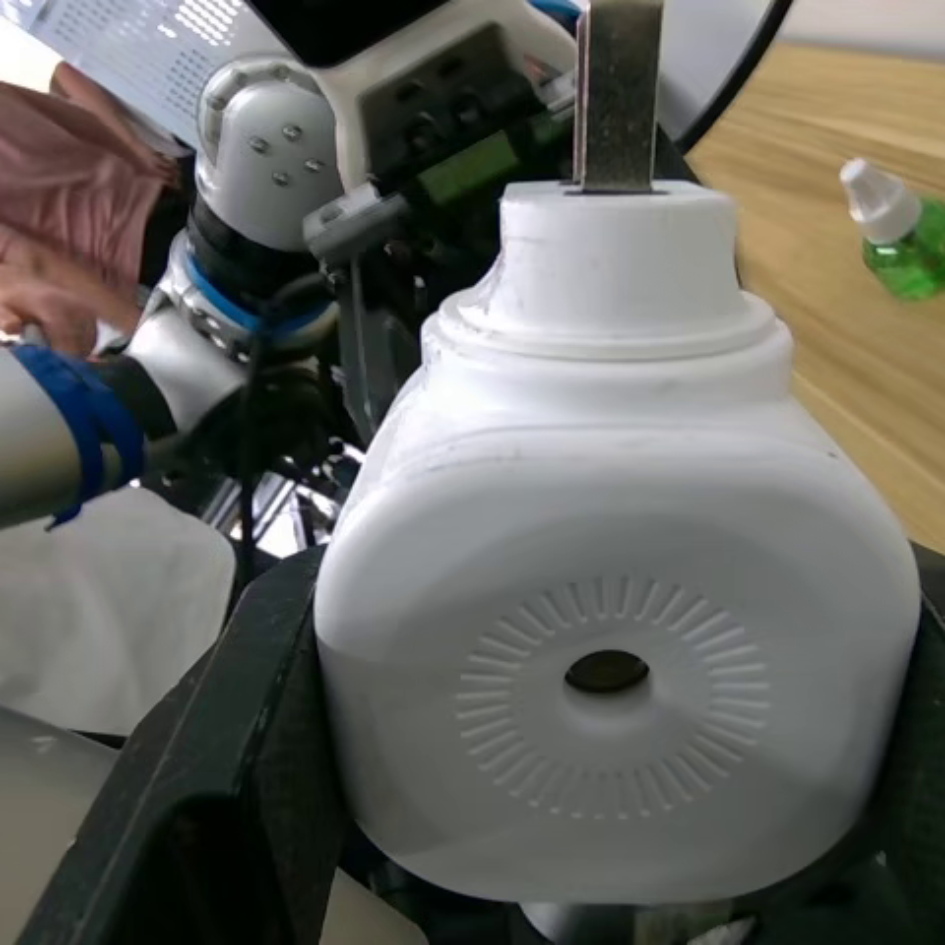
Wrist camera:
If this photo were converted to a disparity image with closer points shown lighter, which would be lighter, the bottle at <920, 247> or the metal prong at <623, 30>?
the metal prong

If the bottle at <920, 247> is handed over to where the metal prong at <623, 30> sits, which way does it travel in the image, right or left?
left

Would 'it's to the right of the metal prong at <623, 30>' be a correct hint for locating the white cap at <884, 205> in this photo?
yes

